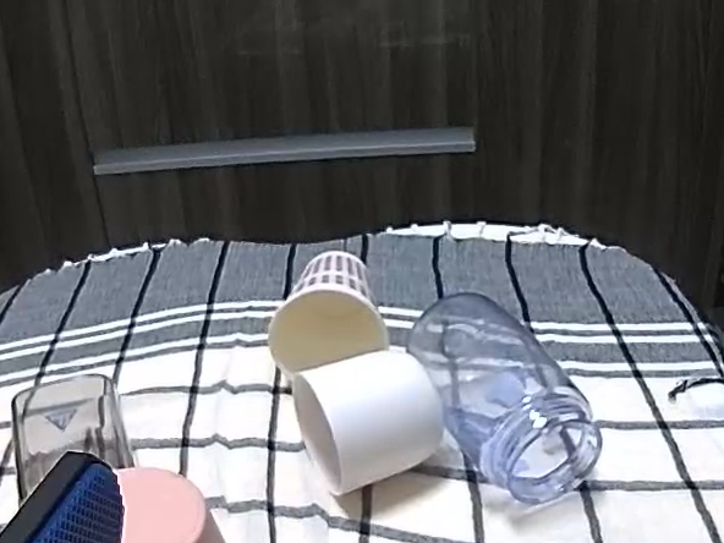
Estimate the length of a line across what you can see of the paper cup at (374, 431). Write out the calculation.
Real size ≈ 6.4 cm
Edge pixels: (352, 357), (387, 475)
Apparent size = √((387 - 352)² + (475 - 357)²) = 123 px
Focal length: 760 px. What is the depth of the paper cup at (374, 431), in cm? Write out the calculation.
Depth = focal length × real size / apparent size = 760 × 6.4 / 123 = 39.5 cm
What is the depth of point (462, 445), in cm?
38.4
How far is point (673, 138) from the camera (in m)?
1.124
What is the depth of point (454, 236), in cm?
66.6
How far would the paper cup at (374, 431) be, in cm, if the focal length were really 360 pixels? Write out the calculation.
Depth = focal length × real size / apparent size = 360 × 6.4 / 123 = 18.7 cm
